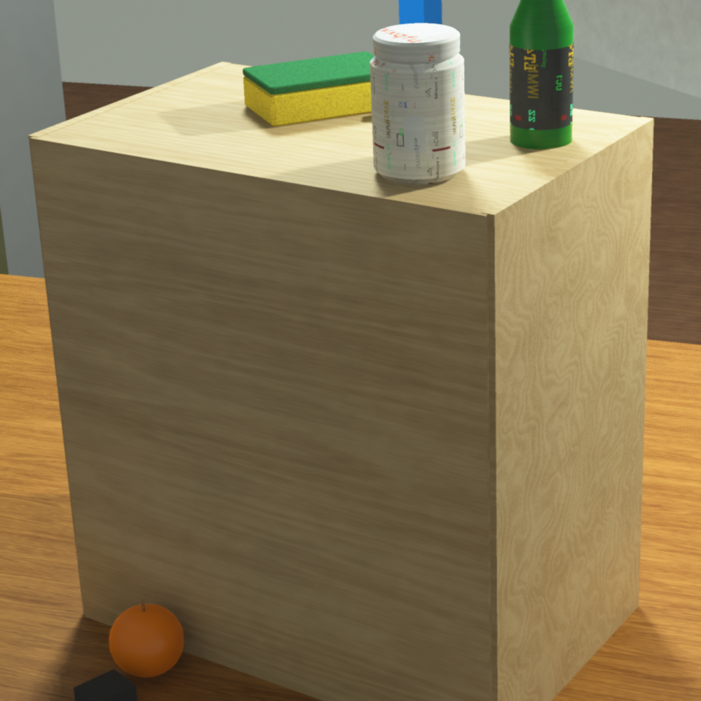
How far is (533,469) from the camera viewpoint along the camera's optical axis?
4.338ft

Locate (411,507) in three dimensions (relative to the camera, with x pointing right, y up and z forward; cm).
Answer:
(4.5, -11.8, 132.2)

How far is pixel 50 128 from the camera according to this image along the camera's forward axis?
56.16 inches

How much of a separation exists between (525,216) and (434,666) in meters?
0.369

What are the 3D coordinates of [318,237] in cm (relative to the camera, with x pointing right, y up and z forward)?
(-2.3, 8.1, 127.9)

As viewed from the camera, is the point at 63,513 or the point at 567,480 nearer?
the point at 567,480

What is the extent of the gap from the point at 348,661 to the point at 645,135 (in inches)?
18.86

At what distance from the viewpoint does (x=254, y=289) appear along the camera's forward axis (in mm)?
1332

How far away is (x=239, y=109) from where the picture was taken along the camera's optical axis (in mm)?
1458

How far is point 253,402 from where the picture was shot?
1374mm

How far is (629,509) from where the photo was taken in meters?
1.502

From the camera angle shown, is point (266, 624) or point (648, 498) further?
point (648, 498)

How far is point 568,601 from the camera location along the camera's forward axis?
4.687ft

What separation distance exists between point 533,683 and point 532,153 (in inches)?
16.48

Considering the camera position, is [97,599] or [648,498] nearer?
[97,599]

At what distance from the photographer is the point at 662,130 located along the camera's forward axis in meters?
5.756

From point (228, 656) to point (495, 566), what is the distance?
11.89 inches
